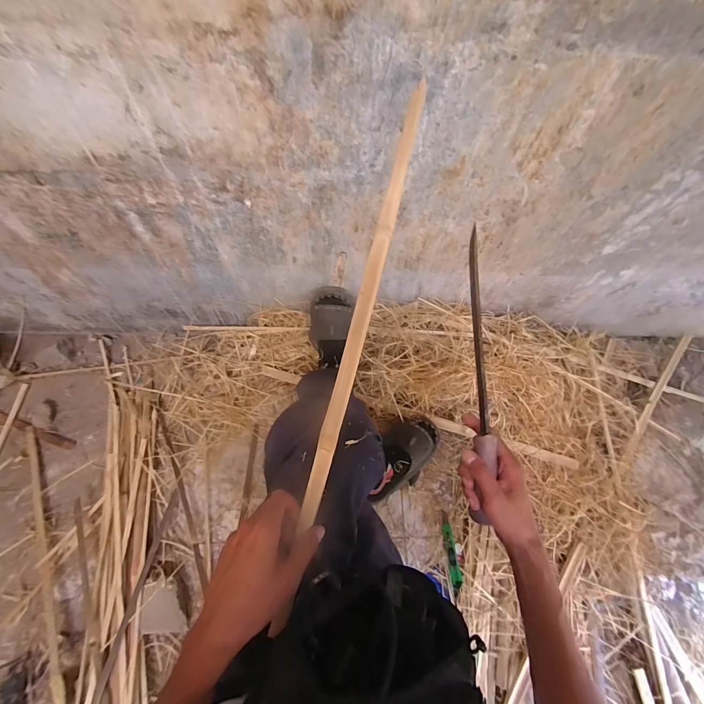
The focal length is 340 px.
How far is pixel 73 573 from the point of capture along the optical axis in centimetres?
82.1

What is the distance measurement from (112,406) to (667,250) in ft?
4.846

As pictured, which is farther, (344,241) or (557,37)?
(344,241)

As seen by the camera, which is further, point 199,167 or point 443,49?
point 199,167

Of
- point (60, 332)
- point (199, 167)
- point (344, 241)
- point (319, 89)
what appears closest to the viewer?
point (319, 89)

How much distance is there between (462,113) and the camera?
1.706 feet

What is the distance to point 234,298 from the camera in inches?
36.67

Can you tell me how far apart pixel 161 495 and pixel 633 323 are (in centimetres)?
147.5

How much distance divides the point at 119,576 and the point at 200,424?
1.252ft

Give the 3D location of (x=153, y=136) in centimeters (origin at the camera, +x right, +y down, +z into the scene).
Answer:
(-31.4, -34.1, 54.1)

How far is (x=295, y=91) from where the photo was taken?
0.490 meters

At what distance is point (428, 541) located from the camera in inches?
34.94

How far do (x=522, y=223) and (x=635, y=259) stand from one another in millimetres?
344

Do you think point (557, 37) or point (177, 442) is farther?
point (177, 442)

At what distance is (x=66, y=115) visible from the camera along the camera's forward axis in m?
0.511

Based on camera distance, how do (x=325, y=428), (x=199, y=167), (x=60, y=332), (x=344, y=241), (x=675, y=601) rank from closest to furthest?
(x=325, y=428) → (x=199, y=167) → (x=344, y=241) → (x=675, y=601) → (x=60, y=332)

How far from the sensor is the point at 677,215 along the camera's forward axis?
706 mm

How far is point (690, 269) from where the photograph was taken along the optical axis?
866 mm

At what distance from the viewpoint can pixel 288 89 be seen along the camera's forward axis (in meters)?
0.489

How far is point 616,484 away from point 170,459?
3.838ft

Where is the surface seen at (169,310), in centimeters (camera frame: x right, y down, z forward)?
(-52.5, -11.8, 98.0)

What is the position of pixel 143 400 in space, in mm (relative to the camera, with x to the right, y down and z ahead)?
(-601, 140, 981)

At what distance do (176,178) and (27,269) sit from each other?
1.649 ft
